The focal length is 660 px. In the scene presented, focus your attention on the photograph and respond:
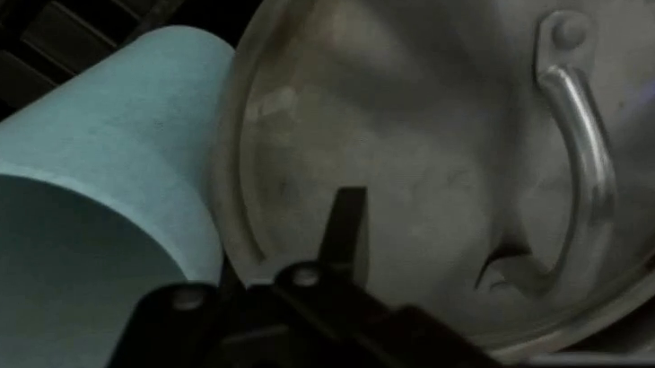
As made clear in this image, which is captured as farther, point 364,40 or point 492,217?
point 492,217

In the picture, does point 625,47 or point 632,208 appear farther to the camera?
point 632,208

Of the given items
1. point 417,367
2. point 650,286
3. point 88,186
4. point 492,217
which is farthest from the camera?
point 650,286

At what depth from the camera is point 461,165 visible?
0.198m

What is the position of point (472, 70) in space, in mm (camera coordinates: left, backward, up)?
(-41, -182, 32)

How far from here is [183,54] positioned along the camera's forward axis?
0.251 m

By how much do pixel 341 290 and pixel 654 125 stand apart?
142 millimetres

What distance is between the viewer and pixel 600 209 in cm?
16.6

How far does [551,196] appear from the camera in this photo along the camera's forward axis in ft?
0.669

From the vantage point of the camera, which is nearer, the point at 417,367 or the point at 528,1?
the point at 417,367

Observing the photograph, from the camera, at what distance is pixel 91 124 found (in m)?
0.189

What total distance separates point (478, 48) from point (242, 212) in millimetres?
85

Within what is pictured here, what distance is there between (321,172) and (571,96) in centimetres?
7.5

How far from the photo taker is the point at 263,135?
193mm

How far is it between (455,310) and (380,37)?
104 millimetres

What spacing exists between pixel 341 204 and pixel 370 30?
5.5 cm

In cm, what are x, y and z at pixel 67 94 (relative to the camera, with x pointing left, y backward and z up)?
(7.7, -21.1, 2.8)

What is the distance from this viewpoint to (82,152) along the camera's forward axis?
0.176 m

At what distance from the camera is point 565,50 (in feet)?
0.578

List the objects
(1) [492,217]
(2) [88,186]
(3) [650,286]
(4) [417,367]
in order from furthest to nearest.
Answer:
(3) [650,286], (1) [492,217], (2) [88,186], (4) [417,367]

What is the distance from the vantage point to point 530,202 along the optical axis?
0.206 metres

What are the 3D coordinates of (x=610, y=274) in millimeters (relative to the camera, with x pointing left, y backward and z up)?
(-108, -243, -35)
